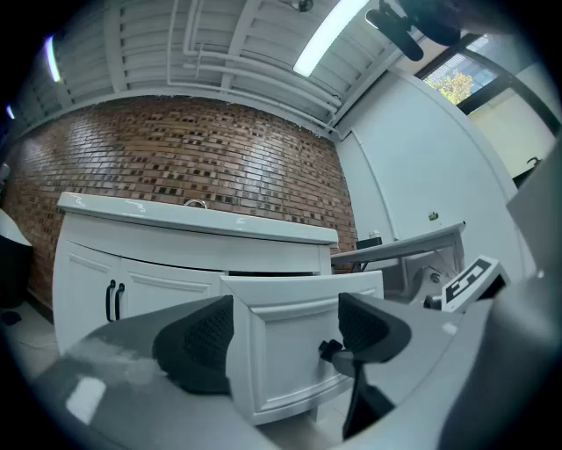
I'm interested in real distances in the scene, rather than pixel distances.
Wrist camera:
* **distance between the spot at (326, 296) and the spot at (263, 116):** 183 cm.
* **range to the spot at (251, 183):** 96 cm.
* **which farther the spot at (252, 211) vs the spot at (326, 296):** The spot at (252, 211).
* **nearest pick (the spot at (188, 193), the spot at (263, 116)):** The spot at (188, 193).
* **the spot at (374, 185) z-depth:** 109 cm.
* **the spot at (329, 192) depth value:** 124 cm.
